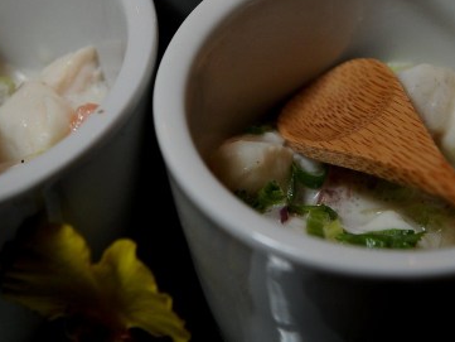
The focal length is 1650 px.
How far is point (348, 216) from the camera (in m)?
0.299
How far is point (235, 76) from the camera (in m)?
0.307
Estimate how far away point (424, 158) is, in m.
0.283
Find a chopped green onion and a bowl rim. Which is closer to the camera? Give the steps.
Chopped green onion: pixel (383, 239), depth ≈ 28.6 cm
Bowl rim: pixel (361, 258), depth ≈ 25.6 cm
Depths: 25.6 < 28.6
Closer: bowl rim
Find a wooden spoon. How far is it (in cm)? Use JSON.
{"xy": [407, 154], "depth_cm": 28.5}
